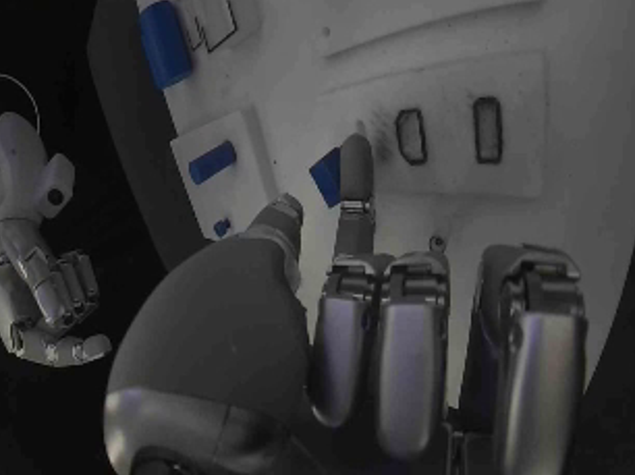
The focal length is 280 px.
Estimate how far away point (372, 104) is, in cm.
13.4
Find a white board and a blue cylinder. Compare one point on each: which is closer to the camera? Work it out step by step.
White board: at (445, 96), depth ≈ 10.9 cm
Blue cylinder: at (169, 59), depth ≈ 20.7 cm
Depths: 10.9 < 20.7
Closer to the camera: white board
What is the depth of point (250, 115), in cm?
19.9
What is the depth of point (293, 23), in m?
0.150
